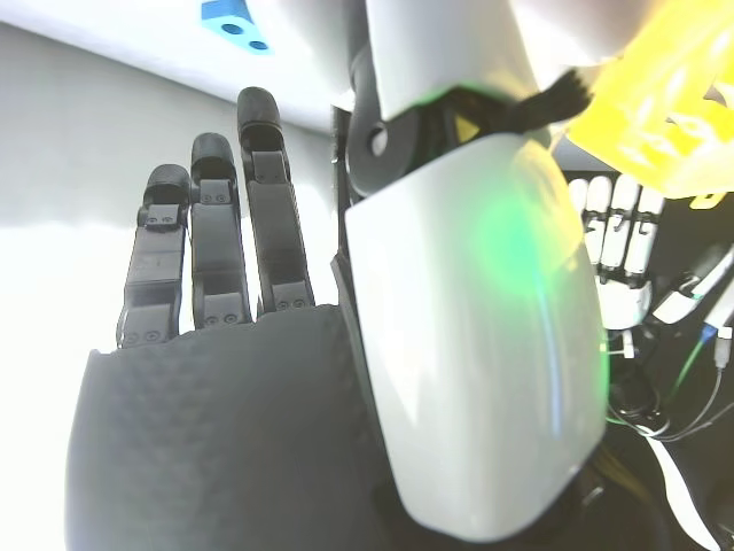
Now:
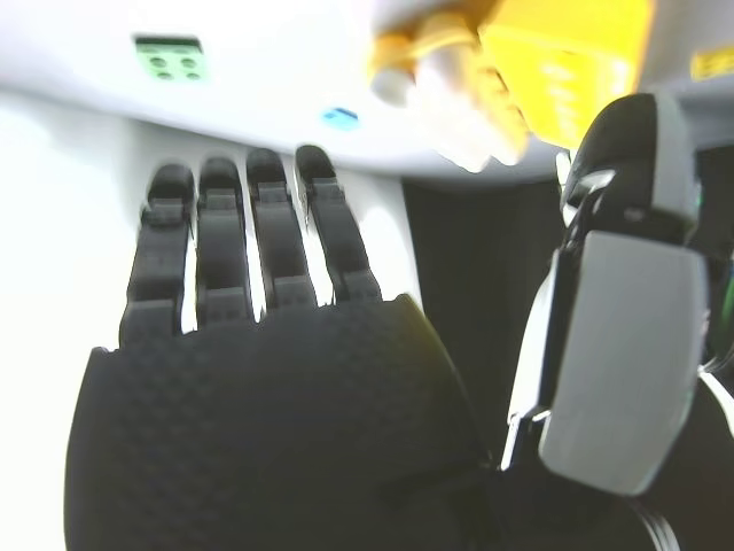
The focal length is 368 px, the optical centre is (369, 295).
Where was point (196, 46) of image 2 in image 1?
out of view
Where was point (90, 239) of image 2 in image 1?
out of view
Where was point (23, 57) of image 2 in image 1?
out of view
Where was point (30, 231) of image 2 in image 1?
out of view
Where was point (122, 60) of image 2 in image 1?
out of view
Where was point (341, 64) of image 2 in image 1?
out of view
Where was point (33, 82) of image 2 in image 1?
out of view
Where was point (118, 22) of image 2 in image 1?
out of view
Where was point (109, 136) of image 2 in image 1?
out of view
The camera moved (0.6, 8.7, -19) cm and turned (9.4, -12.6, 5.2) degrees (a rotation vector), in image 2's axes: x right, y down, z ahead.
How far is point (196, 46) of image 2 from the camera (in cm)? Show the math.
In image 1: out of view, so can't triangulate
Depth by eye ≈ 25.4 cm
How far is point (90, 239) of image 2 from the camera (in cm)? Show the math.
In image 1: out of view, so can't triangulate
Depth by eye ≈ 33.5 cm
